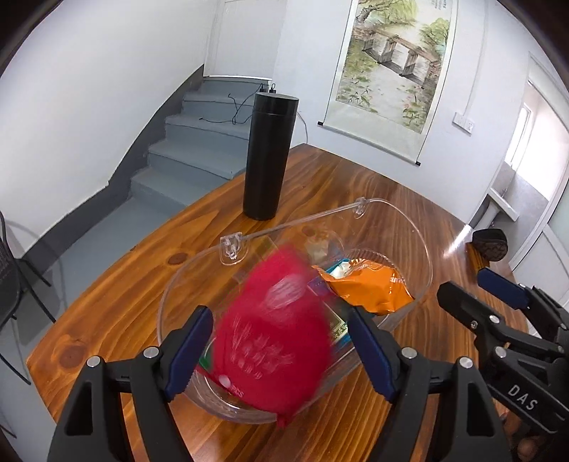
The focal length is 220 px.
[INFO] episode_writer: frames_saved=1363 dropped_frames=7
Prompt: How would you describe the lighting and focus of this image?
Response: Bright indoor lighting, with motion blur on the foreground packet.

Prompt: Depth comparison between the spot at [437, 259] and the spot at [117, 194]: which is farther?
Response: the spot at [117, 194]

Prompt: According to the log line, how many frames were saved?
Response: The log line states that 1363 frames were saved.

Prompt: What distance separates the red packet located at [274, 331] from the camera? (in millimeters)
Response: 100 mm

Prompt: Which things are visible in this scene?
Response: Clear tub, packets, black cylinder, wooden table, stairs, wall picture, black gripper parts.

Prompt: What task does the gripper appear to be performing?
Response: The gripper appears to be picking up a packet from, or placing it into, a clear tub on a wooden table.

